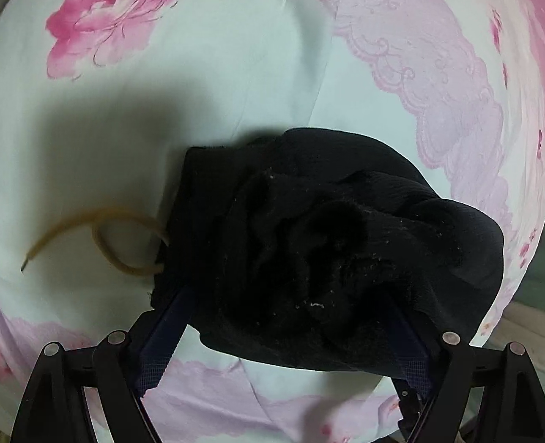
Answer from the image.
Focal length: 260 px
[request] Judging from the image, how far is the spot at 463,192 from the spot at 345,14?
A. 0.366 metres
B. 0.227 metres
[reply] B
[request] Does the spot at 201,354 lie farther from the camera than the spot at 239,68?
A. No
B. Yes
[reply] B
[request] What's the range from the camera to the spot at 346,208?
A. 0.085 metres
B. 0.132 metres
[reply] A
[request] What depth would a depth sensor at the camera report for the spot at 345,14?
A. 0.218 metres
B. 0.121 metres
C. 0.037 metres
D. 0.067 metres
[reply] B
